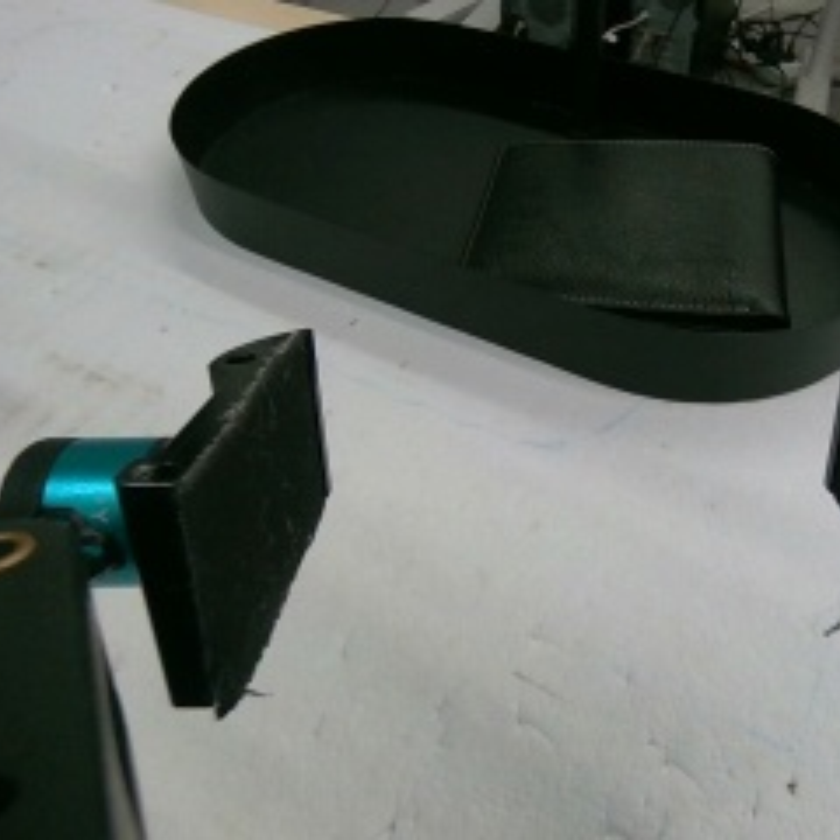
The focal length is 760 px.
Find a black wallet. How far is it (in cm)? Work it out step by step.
Location: (624, 222)
Edges: (474, 234), (778, 234)
Size in pixels = 778 − 474 = 304 px
Actual size ≈ 10.9 cm
Distance = focal length × actual size / size in pixels = 760 × 10.9 / 304 = 27.2 cm
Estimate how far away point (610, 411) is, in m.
0.237
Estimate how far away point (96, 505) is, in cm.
8.0
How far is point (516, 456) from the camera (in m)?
0.226
